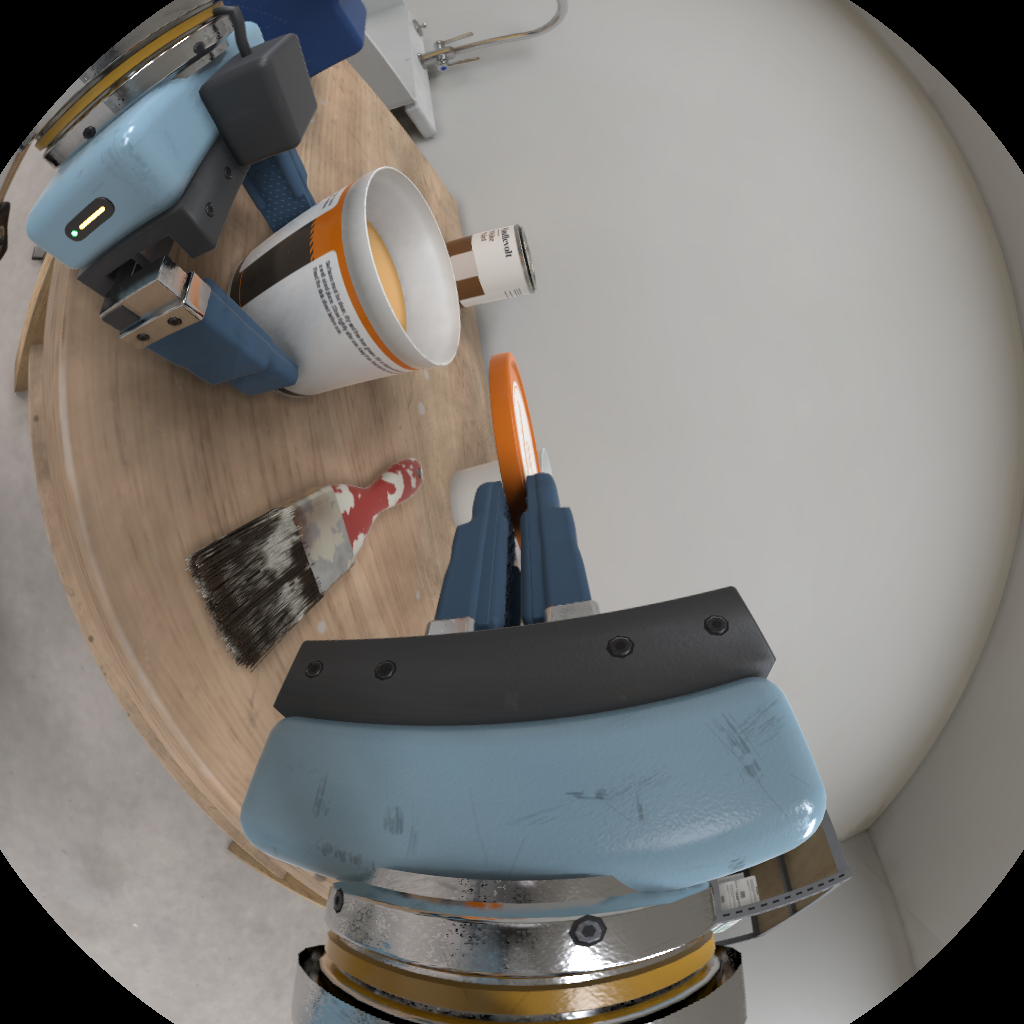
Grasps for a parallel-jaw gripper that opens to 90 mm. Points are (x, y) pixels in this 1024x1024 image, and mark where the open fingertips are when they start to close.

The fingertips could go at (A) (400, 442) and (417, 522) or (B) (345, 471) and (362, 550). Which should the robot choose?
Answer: B

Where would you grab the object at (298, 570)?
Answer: [[326, 466], [357, 565]]

